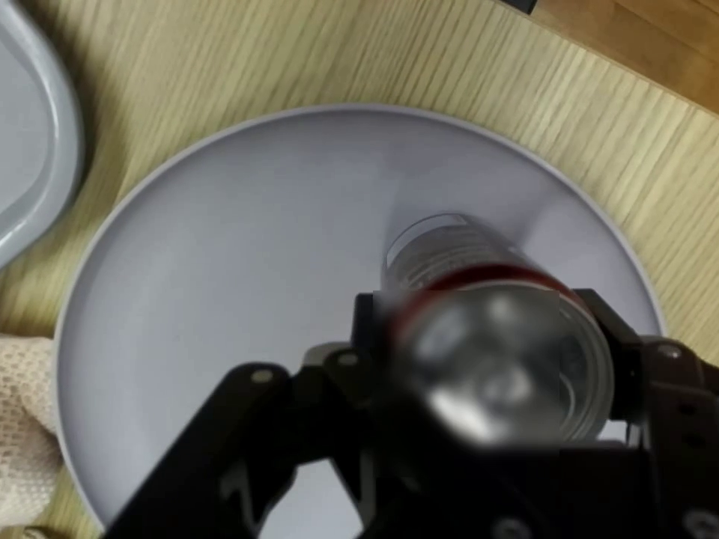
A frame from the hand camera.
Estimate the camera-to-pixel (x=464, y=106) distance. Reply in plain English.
Depth: 21.4 centimetres.

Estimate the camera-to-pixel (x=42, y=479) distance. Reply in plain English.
Depth: 24.1 centimetres.

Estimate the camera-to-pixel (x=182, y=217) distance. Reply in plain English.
Depth: 22.6 centimetres.

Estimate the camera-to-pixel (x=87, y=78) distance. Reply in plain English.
Depth: 22.1 centimetres.

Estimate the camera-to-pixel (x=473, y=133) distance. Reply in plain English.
Depth: 20.8 centimetres.

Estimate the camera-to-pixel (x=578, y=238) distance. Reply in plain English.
Depth: 21.8 centimetres.

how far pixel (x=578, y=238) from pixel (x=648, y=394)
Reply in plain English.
Close to 13.2 centimetres.

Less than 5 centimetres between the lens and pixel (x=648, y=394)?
No.

